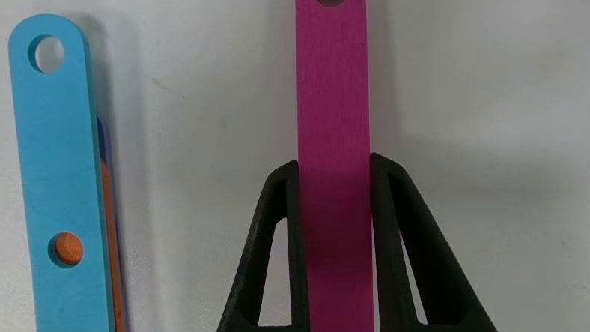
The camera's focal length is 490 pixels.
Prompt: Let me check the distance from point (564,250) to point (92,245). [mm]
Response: ~124 mm

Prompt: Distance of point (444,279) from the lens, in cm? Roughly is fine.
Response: ~9 cm

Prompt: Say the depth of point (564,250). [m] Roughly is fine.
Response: ~0.13 m

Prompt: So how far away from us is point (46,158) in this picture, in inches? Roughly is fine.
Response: ~5 in

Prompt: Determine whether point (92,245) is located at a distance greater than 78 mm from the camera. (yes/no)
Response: Yes

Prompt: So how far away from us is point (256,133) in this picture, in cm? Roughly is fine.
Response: ~13 cm

